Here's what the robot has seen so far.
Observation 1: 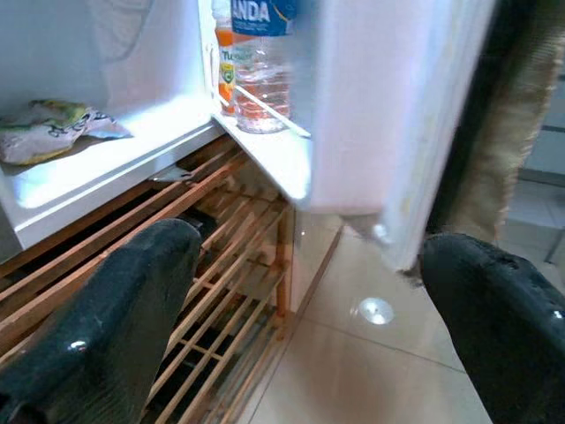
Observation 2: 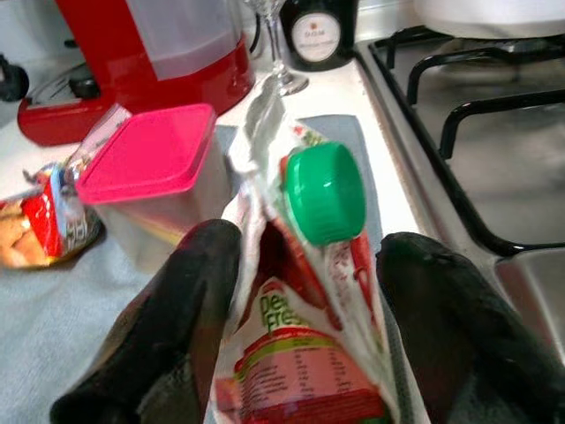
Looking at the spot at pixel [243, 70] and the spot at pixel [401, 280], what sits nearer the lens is the spot at pixel [401, 280].
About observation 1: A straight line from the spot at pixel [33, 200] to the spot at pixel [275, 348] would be 74.0 cm long.
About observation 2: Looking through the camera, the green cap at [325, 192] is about 10.0 cm away.
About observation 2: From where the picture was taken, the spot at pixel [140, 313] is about 6.2 cm away.
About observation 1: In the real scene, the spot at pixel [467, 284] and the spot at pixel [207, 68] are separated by 53.3 cm, point to point.
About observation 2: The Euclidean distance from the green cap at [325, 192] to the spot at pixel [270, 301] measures 3.7 cm.
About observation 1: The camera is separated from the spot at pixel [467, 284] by 8.0 cm.
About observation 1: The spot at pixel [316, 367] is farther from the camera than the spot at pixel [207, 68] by 35.3 cm.
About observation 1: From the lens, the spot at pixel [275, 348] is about 92.3 cm away.
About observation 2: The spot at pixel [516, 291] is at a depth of 15.8 cm.
